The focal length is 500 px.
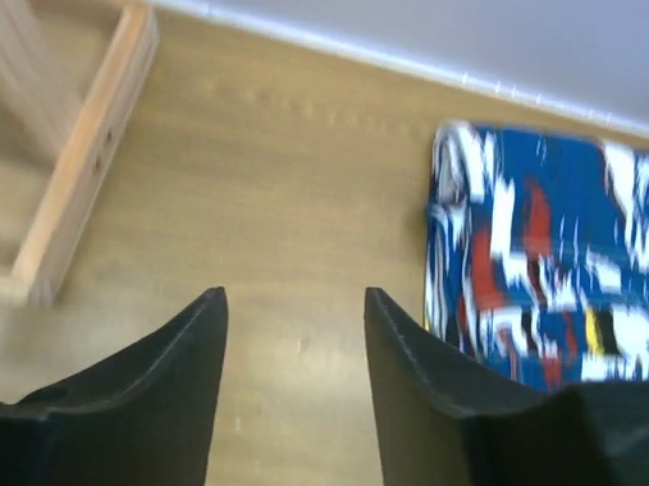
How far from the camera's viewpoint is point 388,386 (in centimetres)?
10.3

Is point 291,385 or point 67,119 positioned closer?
point 67,119

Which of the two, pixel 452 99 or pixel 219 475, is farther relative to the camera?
pixel 452 99

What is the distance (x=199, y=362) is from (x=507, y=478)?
77 mm

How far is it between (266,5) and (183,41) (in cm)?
7.8

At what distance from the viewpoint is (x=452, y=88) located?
1.533 ft

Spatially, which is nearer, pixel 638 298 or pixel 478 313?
pixel 478 313

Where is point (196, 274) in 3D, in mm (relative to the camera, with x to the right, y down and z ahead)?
(-98, 24, 385)

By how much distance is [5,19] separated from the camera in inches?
8.87

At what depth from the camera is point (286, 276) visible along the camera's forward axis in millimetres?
399

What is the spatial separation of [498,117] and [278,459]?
35.5cm

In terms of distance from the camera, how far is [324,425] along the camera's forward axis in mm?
382

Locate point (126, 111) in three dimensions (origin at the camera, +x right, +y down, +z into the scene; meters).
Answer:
(-0.156, -0.103, 0.389)

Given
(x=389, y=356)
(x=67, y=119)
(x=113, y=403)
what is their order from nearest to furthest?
(x=113, y=403)
(x=389, y=356)
(x=67, y=119)

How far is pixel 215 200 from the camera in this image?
40.0cm

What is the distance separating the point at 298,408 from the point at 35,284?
0.666 feet

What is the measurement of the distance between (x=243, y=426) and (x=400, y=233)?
7.75 inches

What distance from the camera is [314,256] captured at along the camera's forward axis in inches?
16.03

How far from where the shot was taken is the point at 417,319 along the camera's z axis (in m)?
0.414

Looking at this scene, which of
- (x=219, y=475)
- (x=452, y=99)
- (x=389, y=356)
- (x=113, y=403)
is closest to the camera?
(x=113, y=403)

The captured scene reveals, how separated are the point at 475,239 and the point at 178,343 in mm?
322

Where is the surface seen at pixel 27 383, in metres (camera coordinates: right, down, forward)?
(-0.208, 0.098, 0.347)

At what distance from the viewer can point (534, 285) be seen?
15.79 inches
